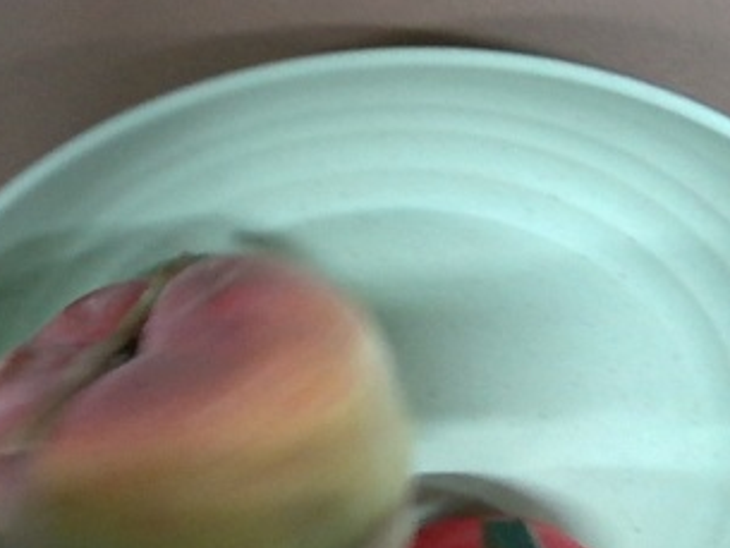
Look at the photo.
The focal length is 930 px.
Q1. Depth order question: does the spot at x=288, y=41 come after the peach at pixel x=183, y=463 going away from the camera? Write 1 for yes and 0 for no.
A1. 1

